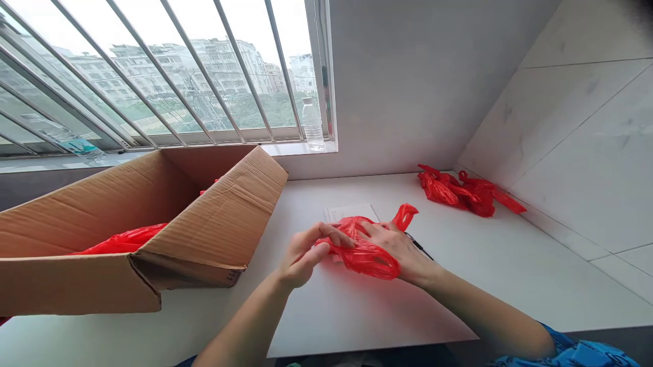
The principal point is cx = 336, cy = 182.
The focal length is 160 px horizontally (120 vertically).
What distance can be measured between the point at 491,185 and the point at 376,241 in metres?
0.513

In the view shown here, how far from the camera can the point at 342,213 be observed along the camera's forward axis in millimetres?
521

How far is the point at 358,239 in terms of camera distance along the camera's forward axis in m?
0.268

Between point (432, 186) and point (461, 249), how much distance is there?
28.9 centimetres

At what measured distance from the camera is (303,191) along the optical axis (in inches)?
24.63

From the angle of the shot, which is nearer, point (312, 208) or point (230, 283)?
point (230, 283)

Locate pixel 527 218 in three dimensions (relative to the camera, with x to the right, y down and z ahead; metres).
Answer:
(0.578, 0.143, 0.487)

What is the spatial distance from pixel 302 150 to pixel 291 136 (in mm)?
145

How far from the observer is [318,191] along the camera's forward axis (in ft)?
2.041

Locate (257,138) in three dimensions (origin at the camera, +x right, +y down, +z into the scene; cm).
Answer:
(-36.3, -27.2, 74.0)

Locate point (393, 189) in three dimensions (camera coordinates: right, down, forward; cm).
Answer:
(22.2, 3.2, 62.8)

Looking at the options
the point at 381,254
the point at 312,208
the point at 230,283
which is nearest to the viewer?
the point at 381,254

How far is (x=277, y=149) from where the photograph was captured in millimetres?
758

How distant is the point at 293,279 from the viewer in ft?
0.654

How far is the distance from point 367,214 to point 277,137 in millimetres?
649

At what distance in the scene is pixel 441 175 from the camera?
57.7 cm

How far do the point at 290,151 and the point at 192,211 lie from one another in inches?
22.55

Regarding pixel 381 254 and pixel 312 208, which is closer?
pixel 381 254

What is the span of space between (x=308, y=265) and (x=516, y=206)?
0.572 m

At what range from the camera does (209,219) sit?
0.268m

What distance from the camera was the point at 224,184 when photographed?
32.5cm

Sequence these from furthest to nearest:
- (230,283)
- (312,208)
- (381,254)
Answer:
(312,208) > (230,283) > (381,254)
